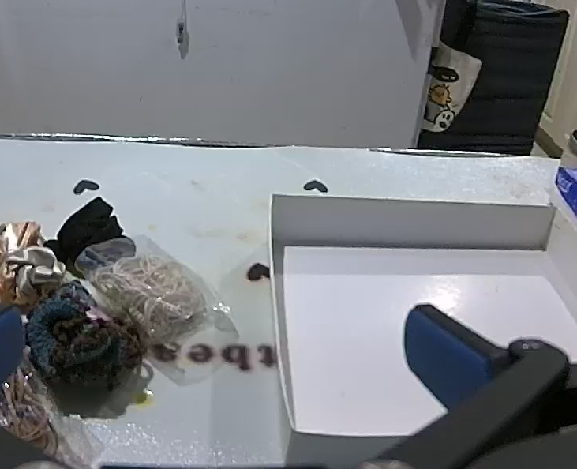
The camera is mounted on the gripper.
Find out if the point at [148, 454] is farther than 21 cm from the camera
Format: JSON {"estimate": true}
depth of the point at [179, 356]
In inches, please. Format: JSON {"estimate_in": 17.8}
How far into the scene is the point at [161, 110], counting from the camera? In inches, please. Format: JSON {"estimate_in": 53.6}
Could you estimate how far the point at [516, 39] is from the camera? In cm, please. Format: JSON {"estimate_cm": 142.7}
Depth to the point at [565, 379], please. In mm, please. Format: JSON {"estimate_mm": 83}
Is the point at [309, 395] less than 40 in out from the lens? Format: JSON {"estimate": true}
